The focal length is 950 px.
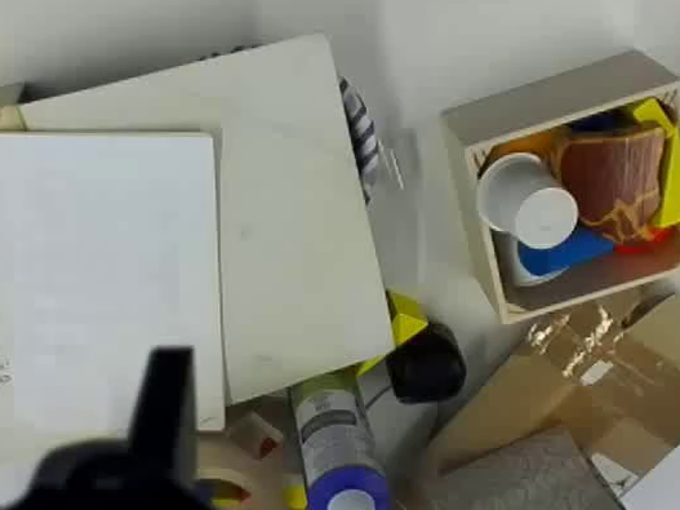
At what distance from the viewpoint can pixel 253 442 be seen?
646 mm

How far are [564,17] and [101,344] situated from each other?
0.355m

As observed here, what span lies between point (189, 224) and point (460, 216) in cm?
19.5

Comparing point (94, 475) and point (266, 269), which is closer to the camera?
point (94, 475)

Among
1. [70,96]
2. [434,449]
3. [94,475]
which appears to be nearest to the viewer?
[94,475]

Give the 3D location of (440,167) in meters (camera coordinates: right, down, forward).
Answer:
(0.065, -0.058, 0.632)

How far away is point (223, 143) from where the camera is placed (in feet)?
1.772

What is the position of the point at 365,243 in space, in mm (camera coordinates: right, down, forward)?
(15, -7, 585)

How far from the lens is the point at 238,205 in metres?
0.560

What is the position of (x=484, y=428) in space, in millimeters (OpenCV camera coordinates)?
(103, 125, 688)

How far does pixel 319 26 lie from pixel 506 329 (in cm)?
26.8

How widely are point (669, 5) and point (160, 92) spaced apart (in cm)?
32.2

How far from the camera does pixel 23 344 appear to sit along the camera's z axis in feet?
1.939

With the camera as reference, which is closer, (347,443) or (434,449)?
(347,443)

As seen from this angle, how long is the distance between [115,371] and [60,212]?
11.9cm

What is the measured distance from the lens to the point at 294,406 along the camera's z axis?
640 mm

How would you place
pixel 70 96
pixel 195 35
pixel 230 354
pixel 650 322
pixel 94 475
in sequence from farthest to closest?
pixel 650 322, pixel 230 354, pixel 195 35, pixel 70 96, pixel 94 475

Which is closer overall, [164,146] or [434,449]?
[164,146]

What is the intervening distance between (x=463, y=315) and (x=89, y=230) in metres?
0.281

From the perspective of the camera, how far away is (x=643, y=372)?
0.677m

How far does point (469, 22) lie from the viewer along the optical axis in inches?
23.26

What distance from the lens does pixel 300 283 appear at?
593 mm

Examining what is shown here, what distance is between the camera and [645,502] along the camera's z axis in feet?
2.479
